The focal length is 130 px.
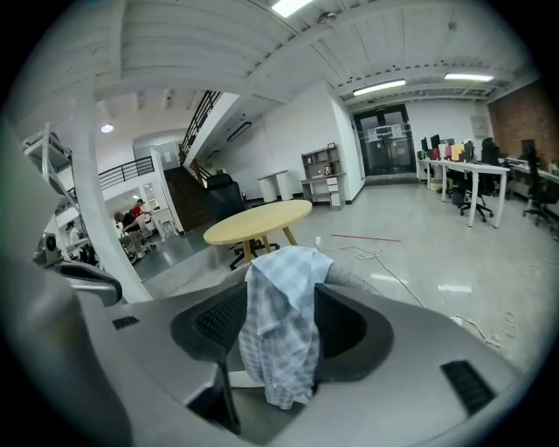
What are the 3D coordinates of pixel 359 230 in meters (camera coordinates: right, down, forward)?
(1.064, 0.129, 1.607)

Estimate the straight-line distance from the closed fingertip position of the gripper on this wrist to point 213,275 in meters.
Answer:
1.694

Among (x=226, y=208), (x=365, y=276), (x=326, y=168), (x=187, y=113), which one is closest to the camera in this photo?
(x=365, y=276)

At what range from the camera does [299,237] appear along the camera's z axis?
1.860m

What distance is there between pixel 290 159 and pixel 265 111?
1.576 m

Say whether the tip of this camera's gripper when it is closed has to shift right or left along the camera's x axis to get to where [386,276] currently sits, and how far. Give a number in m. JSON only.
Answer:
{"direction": "right", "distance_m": 0.852}

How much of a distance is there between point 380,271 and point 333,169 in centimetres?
229.4

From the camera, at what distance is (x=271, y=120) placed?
3.016 meters

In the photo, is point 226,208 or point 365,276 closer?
point 365,276

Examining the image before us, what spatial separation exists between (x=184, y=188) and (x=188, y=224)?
230.3 cm

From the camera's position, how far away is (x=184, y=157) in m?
5.305

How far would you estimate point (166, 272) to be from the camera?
1.203m

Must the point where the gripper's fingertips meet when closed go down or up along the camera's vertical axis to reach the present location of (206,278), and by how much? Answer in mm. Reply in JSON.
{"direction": "down", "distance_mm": 661}

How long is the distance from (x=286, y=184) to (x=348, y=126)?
2254 mm

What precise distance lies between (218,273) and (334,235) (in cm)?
155.7

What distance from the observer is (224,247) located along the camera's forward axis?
176.5 centimetres

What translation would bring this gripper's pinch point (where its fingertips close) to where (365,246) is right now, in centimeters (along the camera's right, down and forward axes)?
(92.8, 23.0, 115.3)

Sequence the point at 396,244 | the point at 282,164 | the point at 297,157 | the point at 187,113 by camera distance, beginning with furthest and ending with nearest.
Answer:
1. the point at 187,113
2. the point at 282,164
3. the point at 297,157
4. the point at 396,244

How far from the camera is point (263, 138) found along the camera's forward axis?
340.2cm

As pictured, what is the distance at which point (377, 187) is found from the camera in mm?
3468

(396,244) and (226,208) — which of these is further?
(226,208)

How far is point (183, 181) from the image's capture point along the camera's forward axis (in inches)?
179.37

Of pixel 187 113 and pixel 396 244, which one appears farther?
pixel 187 113

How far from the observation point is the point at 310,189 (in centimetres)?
310.4

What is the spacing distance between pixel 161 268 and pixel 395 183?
5.991m

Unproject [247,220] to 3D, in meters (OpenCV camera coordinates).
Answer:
(-0.170, 0.000, 0.674)

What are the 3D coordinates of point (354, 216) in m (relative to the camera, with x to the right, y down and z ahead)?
(1.231, -0.059, 2.017)
